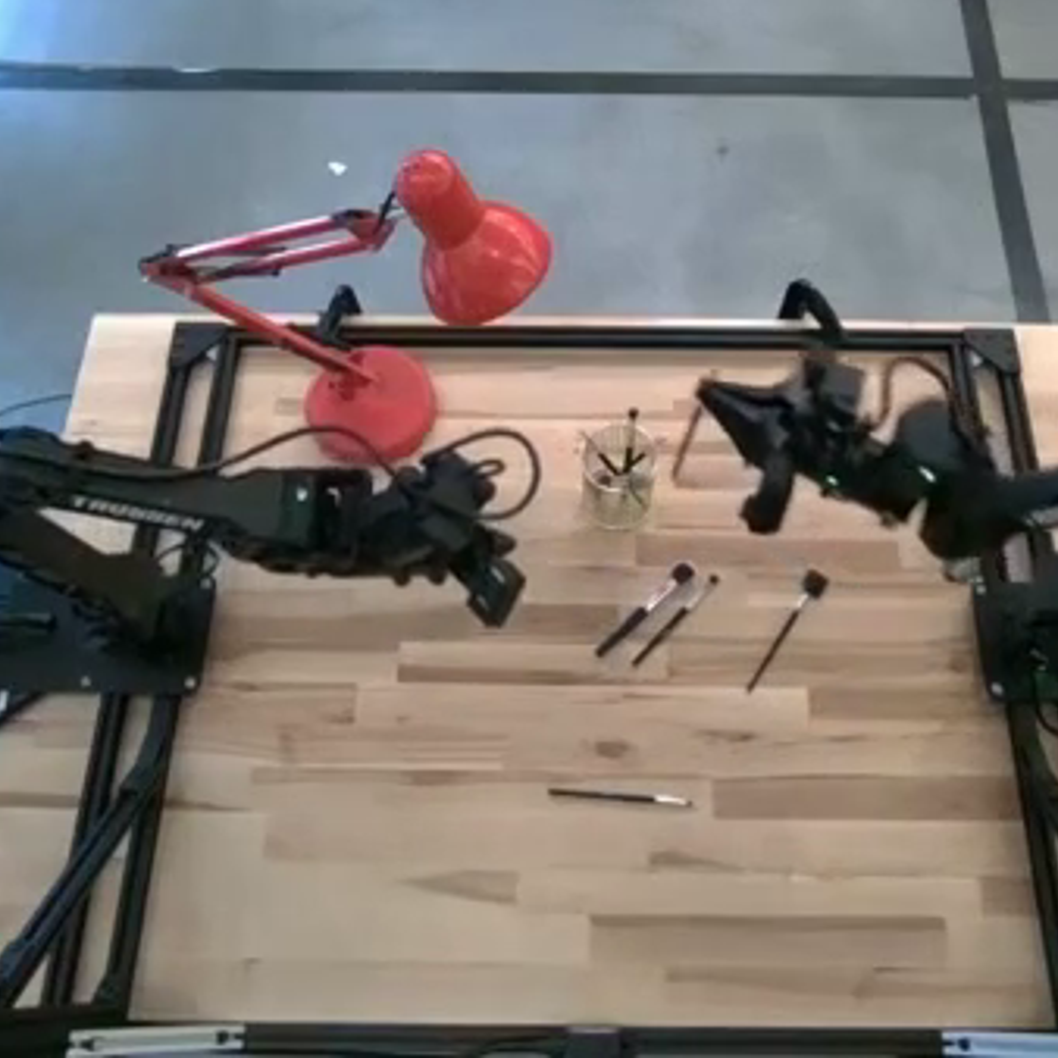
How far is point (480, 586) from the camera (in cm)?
85.3
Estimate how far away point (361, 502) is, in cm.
77.9
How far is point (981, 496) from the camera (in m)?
0.83
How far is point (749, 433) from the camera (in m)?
0.87
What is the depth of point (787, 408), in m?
0.86
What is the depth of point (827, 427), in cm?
79.0
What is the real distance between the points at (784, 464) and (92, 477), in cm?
51.7
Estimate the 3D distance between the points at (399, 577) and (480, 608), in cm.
7.4
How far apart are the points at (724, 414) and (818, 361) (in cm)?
10.1
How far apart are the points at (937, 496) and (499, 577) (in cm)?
36.9
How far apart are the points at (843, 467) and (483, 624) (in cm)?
33.3
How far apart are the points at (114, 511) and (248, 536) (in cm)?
9.3
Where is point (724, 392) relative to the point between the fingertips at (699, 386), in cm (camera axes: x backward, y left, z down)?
0.4, -2.1, 0.6
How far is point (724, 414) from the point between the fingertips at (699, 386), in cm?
3.3
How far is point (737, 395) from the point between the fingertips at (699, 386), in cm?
3.3
